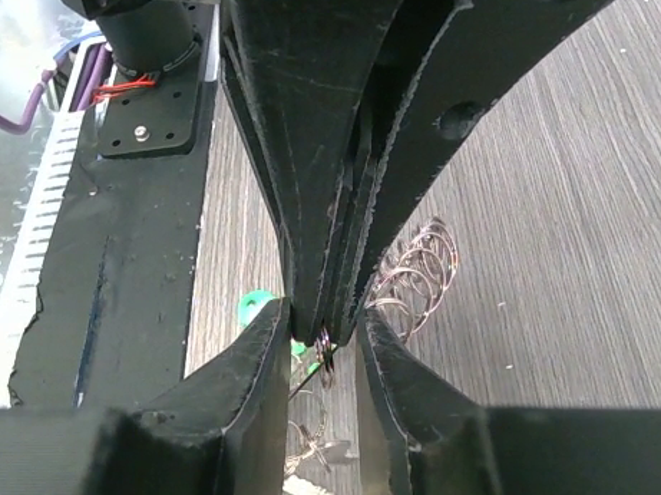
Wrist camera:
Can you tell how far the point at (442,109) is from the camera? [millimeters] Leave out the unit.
95
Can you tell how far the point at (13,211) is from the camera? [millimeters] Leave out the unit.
388
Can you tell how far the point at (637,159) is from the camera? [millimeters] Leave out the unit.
330
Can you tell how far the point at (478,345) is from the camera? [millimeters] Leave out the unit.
288
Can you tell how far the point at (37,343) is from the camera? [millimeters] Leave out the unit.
328
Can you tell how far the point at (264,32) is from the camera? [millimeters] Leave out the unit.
75
